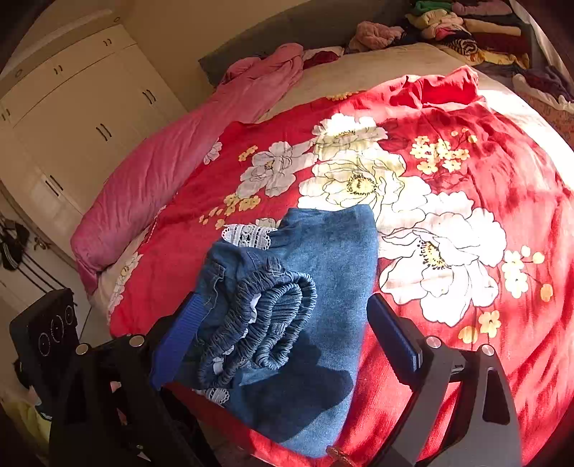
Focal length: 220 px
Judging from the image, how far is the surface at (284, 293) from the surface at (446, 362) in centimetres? Best guess: 13.2 cm.
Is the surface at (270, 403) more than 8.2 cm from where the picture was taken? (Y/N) Y.
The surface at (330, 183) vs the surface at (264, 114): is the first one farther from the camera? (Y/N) N.
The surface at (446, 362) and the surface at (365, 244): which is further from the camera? I'd go with the surface at (365, 244).
